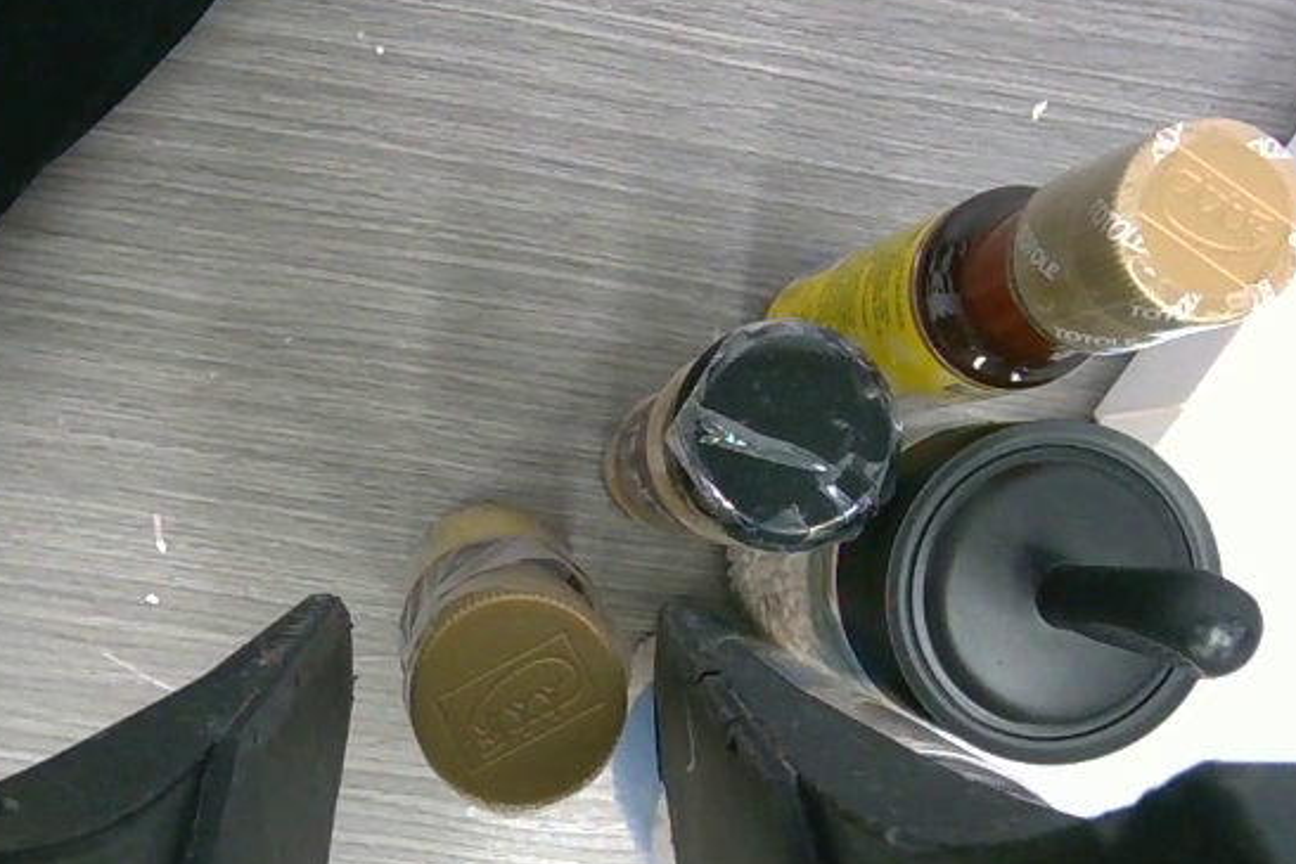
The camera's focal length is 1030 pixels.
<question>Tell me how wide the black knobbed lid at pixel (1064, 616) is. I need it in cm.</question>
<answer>Best guess: 6.1 cm.</answer>
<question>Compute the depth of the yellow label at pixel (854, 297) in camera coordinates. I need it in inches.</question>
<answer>Roughly 8.3 in.</answer>
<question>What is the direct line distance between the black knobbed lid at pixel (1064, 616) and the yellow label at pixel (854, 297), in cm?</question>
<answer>About 7.8 cm, straight-line.</answer>
